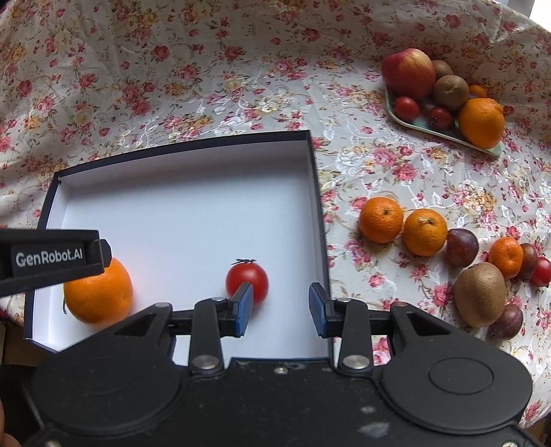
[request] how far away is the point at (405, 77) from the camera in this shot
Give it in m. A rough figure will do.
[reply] 0.25 meters.
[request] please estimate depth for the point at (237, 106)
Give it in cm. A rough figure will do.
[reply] 30 centimeters.
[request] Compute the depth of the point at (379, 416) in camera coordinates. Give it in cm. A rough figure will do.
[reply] 4 centimeters.
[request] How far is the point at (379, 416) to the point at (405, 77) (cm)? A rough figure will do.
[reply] 33 centimeters.
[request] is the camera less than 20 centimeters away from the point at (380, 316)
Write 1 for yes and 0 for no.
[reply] 1
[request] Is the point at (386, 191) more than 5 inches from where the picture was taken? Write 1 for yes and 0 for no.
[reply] 1
